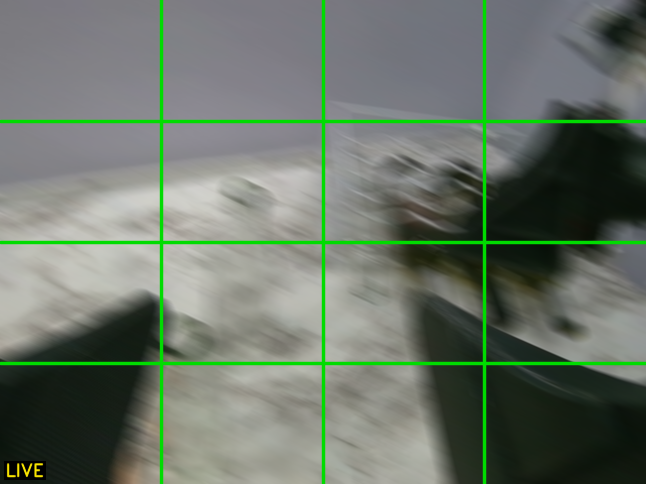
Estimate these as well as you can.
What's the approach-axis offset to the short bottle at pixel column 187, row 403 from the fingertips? 2.5 centimetres
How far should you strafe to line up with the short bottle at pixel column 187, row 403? Left 7.2 centimetres
